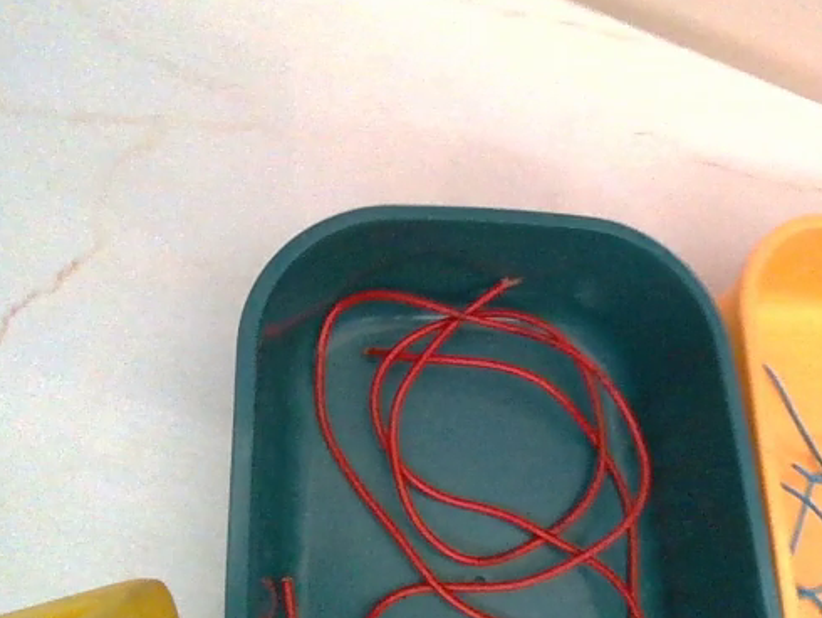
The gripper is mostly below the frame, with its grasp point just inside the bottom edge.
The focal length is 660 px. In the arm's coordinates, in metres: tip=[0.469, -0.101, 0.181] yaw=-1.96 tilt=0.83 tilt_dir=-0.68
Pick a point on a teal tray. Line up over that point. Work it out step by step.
Teal tray: at (245, 469)
Going straight down, the gripper lands at: (379, 606)
Error right in the image ≈ -0.045 m
Error up in the image ≈ 0.036 m
Image right, in the arm's axes = (cos(yaw), sin(yaw)) = (cos(-1.96), sin(-1.96)) = (-0.379, -0.925)
Image up, in the arm's axes = (-sin(yaw), cos(yaw)) = (0.925, -0.379)
Move = error right · image right + error up · image up = -0.045 · (-0.379, -0.925) + 0.036 · (0.925, -0.379) = (0.050, 0.028) m
New position = tip + move = (0.469, -0.101) + (0.050, 0.028) = (0.519, -0.073) m
Distance to move = √(0.050² + 0.028²) = 0.057 m
Lined up to begin with (within 0.02 m)? 0.057 ≥ 0.02, so no
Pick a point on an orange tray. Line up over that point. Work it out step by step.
Orange tray: at (759, 351)
Going straight down, the gripper lands at: (379, 606)
Error right in the image ≈ 0.124 m
Error up in the image ≈ 0.084 m
Image right, in the arm's axes = (cos(yaw), sin(yaw)) = (cos(-1.96), sin(-1.96)) = (-0.379, -0.925)
Image up, in the arm's axes = (-sin(yaw), cos(yaw)) = (0.925, -0.379)
Move = error right · image right + error up · image up = 0.124 · (-0.379, -0.925) + 0.084 · (0.925, -0.379) = (0.031, -0.147) m
New position = tip + move = (0.469, -0.101) + (0.031, -0.147) = (0.500, -0.248) m
Distance to move = √(0.031² + (-0.147)²) = 0.150 m
Lined up to begin with (within 0.02 m)? 0.150 ≥ 0.02, so no
